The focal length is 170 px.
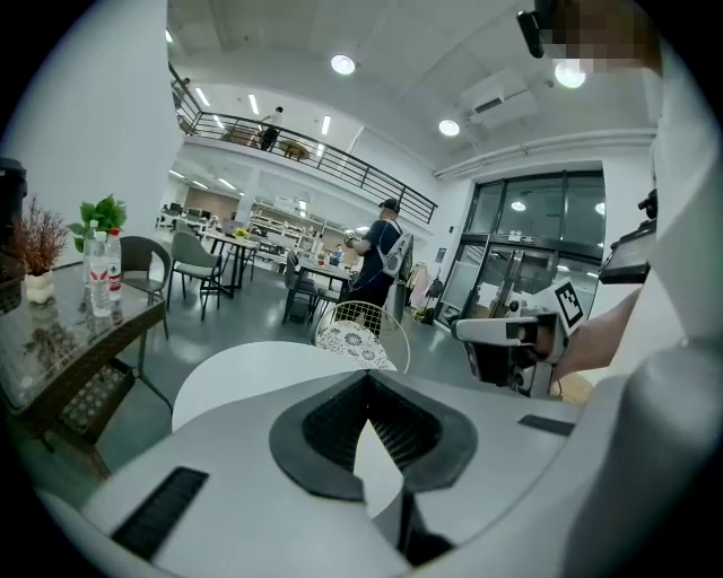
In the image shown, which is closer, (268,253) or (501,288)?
(501,288)

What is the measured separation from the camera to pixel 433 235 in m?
5.09

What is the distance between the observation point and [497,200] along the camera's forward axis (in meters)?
3.60

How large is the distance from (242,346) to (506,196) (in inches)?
221.87

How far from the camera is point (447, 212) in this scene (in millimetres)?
4715

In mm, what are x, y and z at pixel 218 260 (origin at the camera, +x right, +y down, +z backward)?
(-1378, -270, -1314)

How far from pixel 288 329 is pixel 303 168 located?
371.5cm

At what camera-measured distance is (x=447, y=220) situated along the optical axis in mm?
4677

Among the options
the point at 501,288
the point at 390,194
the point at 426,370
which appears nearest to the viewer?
the point at 426,370

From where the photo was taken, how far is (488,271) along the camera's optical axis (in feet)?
11.81

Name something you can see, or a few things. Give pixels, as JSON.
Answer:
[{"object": "person", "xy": [383, 254]}]

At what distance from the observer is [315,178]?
3637 millimetres

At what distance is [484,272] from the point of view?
370.1cm

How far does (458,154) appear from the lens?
12.972 feet

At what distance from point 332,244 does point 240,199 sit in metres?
2.78

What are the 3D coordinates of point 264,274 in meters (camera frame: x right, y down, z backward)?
(-2.198, -0.307, -3.450)

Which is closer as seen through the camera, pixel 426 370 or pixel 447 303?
pixel 426 370

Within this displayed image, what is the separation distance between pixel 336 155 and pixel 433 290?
4.44 m
